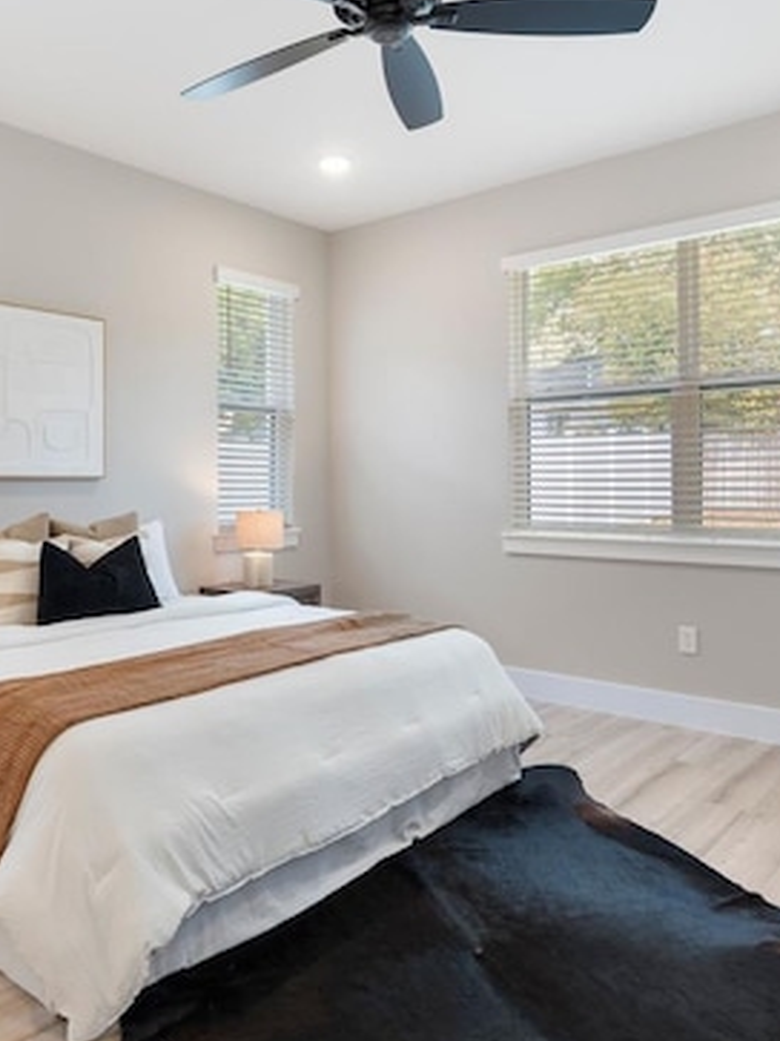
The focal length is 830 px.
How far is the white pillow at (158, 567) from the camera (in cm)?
380.8
